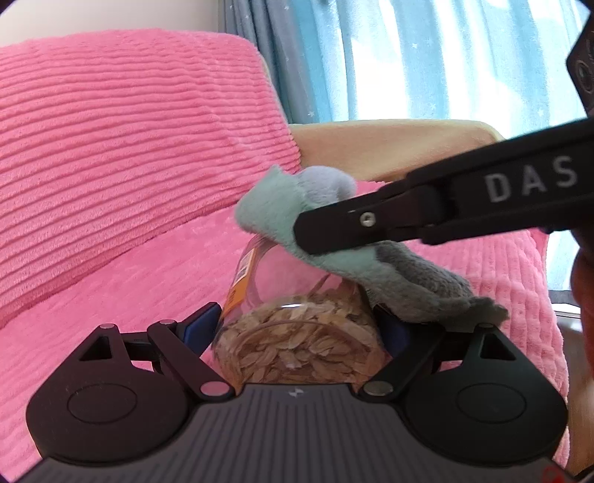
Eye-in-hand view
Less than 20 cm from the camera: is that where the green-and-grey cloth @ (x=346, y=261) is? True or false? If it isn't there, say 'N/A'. True.
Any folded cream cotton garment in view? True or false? False.
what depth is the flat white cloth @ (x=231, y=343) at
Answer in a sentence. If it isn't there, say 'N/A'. N/A
